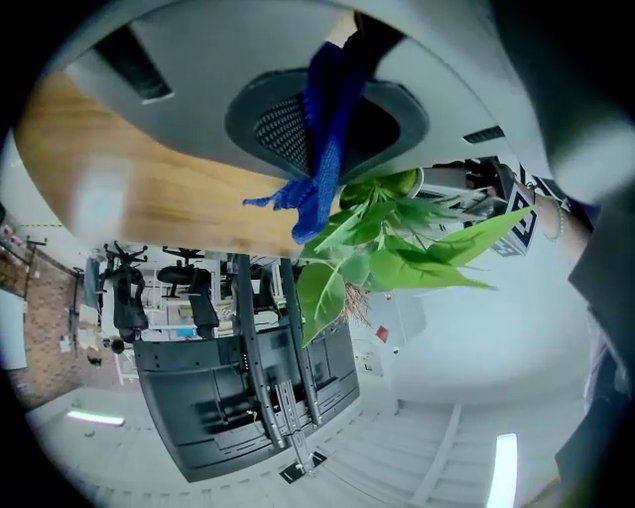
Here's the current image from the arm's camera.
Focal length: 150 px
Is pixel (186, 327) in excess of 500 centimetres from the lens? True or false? false
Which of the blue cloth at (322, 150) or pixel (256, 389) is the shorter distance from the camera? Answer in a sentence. From the camera's viewpoint, the closer of the blue cloth at (322, 150) and pixel (256, 389) is the blue cloth at (322, 150).
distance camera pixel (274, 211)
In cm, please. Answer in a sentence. Seen from the camera, pixel (274, 211) lies at a depth of 27.1 centimetres.
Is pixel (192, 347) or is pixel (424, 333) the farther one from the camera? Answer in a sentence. Of pixel (192, 347) and pixel (424, 333), the more distant from the viewpoint is pixel (424, 333).
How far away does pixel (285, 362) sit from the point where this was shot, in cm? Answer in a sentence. From the viewpoint of this photo, pixel (285, 362) is 60.3 centimetres away.
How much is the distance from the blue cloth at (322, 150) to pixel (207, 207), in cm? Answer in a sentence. The 3D distance between the blue cloth at (322, 150) and pixel (207, 207) comes to 22.4 centimetres.
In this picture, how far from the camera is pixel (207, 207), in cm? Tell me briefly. The range from the camera to pixel (207, 207) is 21.0 centimetres.
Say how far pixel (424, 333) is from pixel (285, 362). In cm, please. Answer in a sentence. Pixel (285, 362) lies at a distance from pixel (424, 333) of about 172.3 centimetres.
